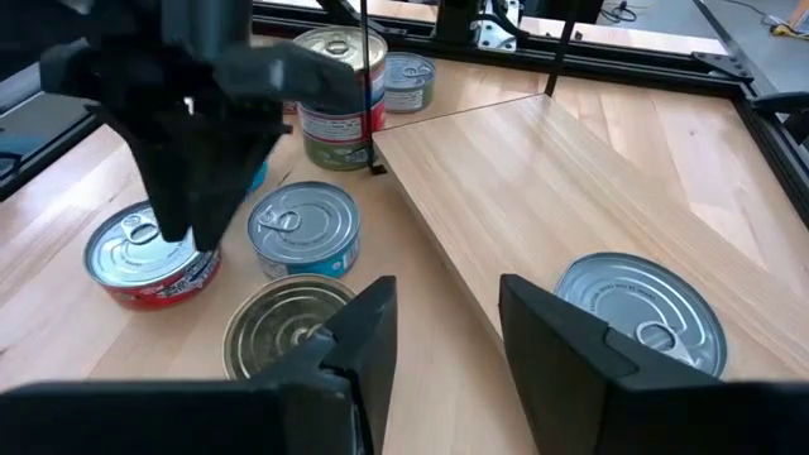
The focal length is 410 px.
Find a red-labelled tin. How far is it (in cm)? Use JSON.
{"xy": [153, 272], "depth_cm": 28.2}
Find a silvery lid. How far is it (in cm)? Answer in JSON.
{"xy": [130, 258], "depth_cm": 29.1}
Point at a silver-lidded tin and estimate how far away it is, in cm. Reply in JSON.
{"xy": [616, 285], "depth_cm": 22.7}
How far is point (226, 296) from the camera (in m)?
0.306
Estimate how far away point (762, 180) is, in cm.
41.3
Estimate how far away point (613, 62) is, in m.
0.558
